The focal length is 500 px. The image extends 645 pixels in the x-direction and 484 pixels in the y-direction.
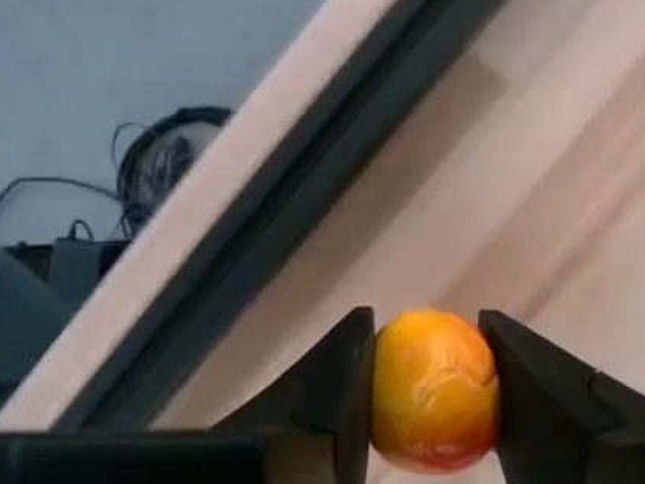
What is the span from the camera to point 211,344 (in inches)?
6.01

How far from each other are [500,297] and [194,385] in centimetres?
9.5

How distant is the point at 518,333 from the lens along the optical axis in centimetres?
8.6

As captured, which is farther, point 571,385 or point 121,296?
point 121,296

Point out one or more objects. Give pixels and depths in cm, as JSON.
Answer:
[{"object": "yellow-orange fruit", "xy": [433, 387], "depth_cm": 8.3}]

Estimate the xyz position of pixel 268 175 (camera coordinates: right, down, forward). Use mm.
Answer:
(-14, -18, 135)

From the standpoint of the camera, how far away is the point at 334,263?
146 mm

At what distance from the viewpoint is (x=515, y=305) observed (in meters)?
0.136

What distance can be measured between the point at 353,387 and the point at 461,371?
0.023 metres

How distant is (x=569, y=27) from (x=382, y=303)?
0.302ft

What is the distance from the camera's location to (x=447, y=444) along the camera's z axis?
8.2 cm

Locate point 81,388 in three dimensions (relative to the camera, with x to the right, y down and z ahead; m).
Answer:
(-0.067, 0.041, 0.147)

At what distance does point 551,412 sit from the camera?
0.212 feet

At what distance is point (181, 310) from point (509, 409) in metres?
0.096

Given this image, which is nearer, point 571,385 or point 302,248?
point 571,385

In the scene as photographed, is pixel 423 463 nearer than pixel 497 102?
Yes

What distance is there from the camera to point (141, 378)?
0.149m

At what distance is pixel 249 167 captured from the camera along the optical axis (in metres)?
0.133
